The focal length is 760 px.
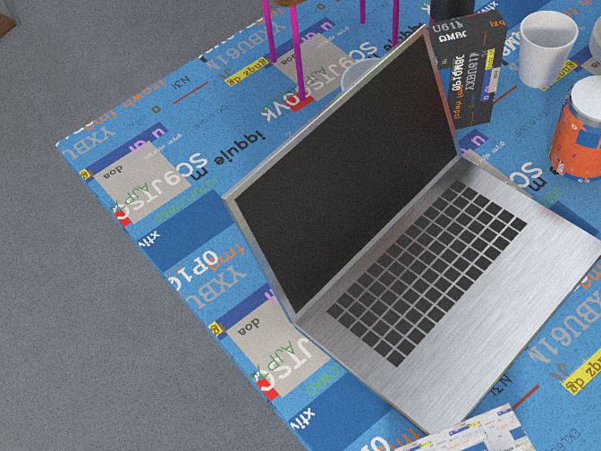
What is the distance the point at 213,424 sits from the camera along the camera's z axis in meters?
1.591

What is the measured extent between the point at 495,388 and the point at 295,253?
276 mm

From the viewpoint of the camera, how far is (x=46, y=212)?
6.355 feet

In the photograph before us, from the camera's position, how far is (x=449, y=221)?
99.4cm

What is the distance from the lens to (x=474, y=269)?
95.2 centimetres

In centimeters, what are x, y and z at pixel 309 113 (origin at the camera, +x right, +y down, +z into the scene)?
(1.4, -16.7, 113.6)

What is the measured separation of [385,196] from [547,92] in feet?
1.090

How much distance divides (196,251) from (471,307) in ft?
1.193

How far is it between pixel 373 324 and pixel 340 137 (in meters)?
0.228

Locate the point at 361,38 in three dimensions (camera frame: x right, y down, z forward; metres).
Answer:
(0.097, -0.297, 1.215)

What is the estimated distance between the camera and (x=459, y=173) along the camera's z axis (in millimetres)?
1037

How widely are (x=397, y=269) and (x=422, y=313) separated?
67mm

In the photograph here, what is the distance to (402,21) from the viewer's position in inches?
48.38

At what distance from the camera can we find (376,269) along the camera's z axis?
0.963m

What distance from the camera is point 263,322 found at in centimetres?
94.8

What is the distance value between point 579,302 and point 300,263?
0.343 metres

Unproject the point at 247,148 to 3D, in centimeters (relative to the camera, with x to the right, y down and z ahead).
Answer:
(-7.7, -11.1, 110.7)

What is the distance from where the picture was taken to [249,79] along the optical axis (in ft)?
3.889
